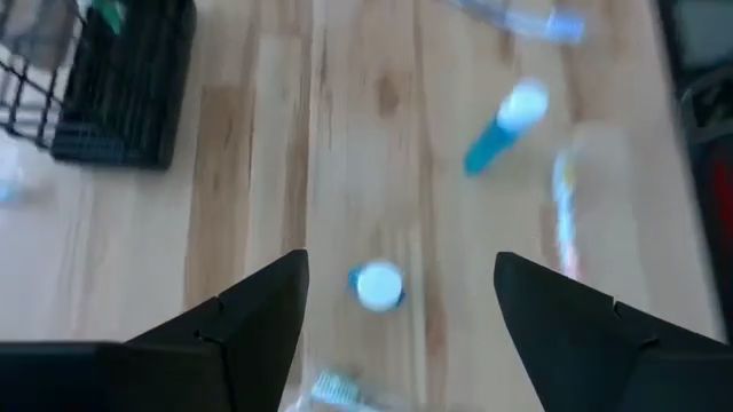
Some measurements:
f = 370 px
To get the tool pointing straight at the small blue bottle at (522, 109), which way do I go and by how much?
0.078 meters right, then 0.037 meters up.

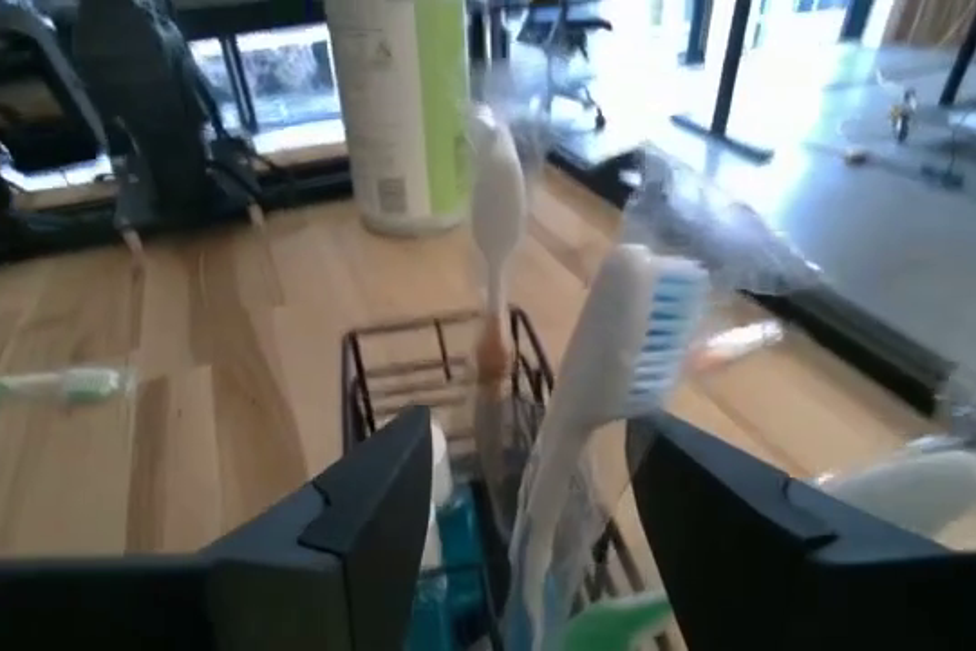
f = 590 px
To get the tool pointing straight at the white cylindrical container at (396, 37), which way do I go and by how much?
0.075 meters left, then 0.102 meters up.

